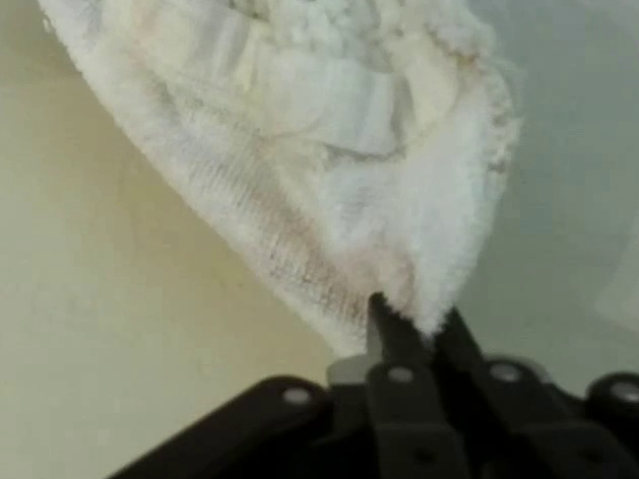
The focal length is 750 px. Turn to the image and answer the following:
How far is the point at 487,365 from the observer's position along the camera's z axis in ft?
0.433

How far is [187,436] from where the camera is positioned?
108 mm

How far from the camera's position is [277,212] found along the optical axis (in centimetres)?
18.0

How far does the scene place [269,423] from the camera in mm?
111

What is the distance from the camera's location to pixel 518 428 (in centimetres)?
10.9

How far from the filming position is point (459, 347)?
0.141 m

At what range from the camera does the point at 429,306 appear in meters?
0.153

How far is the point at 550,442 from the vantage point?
10.1cm
